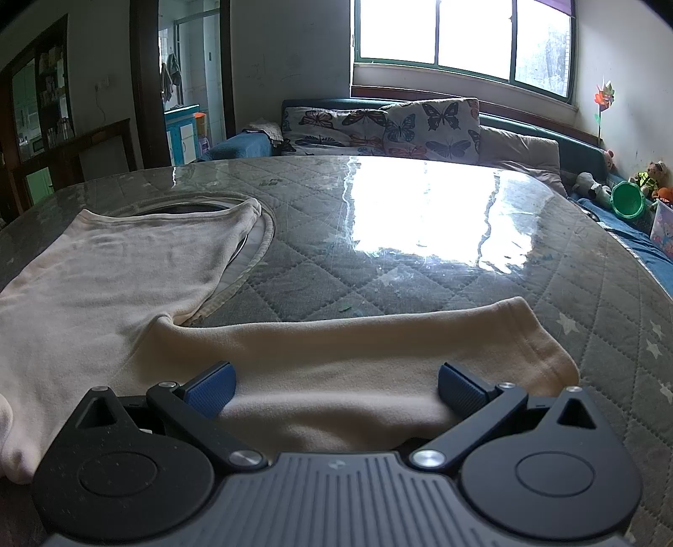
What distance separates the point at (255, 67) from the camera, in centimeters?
155.9 cm
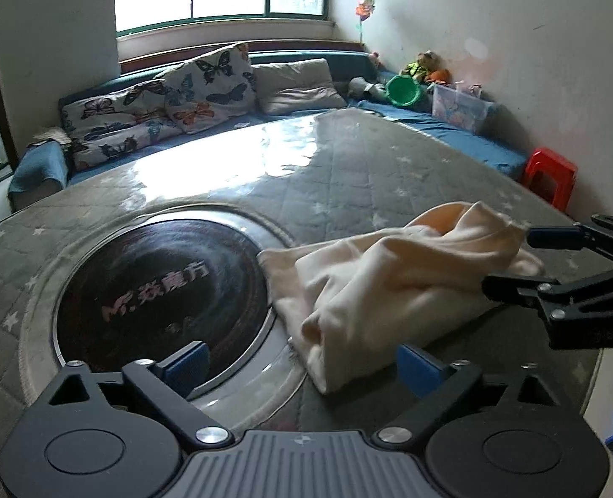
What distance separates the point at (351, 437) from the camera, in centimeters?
6.2 cm
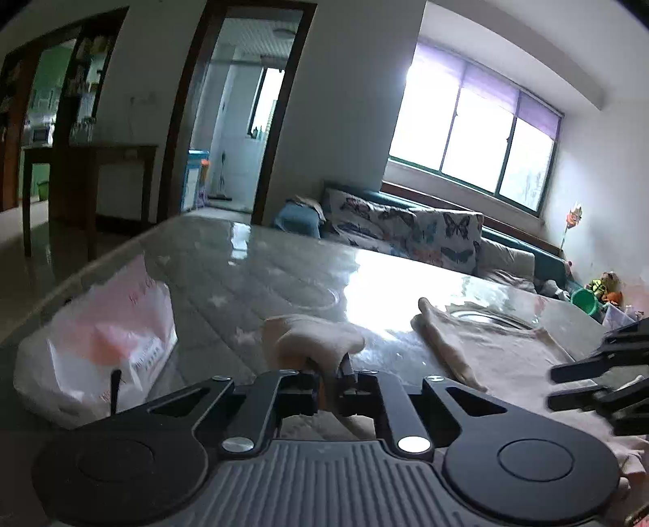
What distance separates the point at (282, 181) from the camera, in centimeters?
198.2 cm
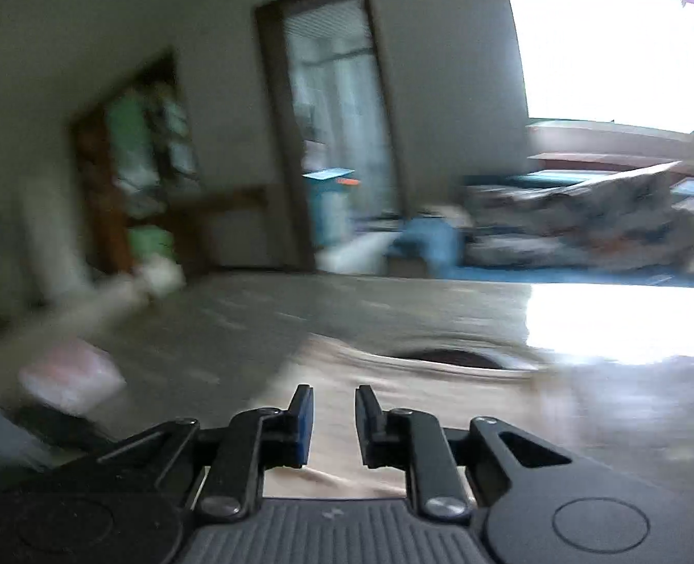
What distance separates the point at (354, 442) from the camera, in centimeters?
32.5 cm
